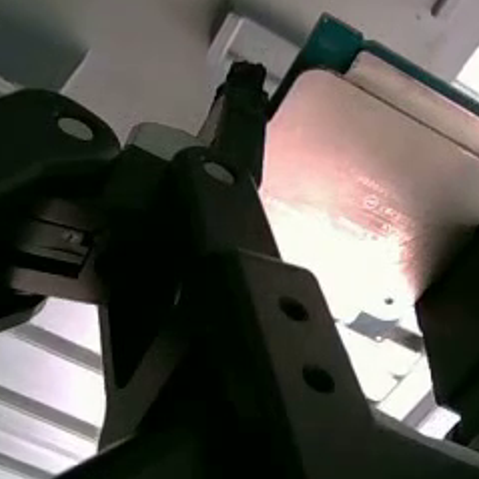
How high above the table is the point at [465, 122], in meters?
It's 0.12 meters up.
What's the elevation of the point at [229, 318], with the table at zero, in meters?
Its height is 0.19 meters.
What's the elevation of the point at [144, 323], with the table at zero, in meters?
Its height is 0.17 meters.
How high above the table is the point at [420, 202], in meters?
Its height is 0.13 meters.
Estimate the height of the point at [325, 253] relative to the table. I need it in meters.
Its height is 0.13 meters.
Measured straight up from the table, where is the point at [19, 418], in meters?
Its height is 0.00 meters.
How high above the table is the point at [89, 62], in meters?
It's 0.00 meters up.
